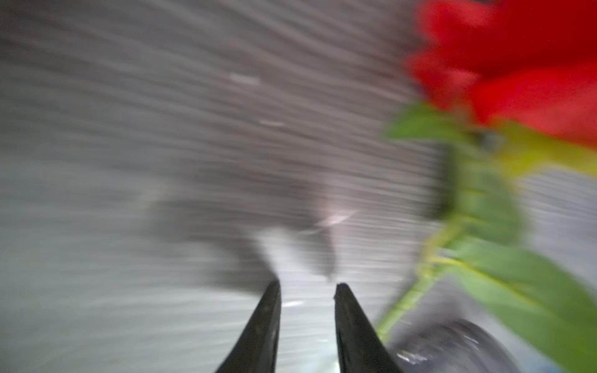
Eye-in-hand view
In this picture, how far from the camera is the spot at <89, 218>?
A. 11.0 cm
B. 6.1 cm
B
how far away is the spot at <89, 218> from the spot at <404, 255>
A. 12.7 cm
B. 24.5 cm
A
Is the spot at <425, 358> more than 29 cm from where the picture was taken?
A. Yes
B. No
B
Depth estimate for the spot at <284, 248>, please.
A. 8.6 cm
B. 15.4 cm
A
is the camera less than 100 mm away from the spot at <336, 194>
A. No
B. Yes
B
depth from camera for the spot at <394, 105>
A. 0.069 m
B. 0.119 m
A
